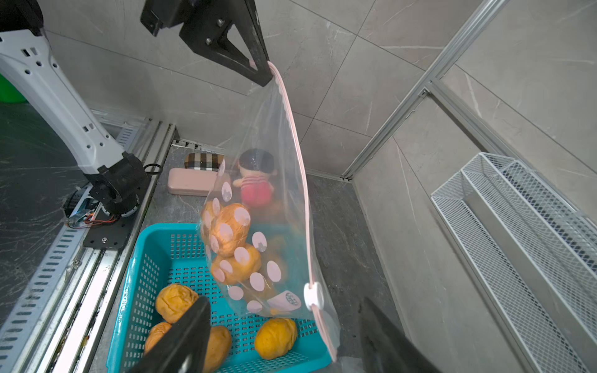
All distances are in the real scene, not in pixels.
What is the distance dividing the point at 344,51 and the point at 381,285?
0.654 metres

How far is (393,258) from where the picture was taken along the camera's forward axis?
0.681 m

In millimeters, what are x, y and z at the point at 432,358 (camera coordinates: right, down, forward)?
(42, 46, 61)

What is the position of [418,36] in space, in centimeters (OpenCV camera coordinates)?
(36.6, -39.1, 58.1)

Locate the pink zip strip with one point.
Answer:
(295, 145)

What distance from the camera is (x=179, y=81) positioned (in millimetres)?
613

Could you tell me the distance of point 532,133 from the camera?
42.8 cm

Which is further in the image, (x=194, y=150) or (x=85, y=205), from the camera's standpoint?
(x=194, y=150)

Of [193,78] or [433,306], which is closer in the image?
[433,306]

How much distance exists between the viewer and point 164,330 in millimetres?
352

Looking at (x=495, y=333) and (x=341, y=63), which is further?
(x=341, y=63)

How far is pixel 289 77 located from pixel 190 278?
1.858 ft

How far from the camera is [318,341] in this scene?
0.392m

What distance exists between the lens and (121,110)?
65.5 centimetres

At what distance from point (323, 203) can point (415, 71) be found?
487 mm

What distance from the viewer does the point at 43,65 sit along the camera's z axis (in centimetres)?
28.6

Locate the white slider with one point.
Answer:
(313,295)

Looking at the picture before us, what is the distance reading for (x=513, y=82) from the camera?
47.0cm

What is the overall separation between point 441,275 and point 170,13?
712mm
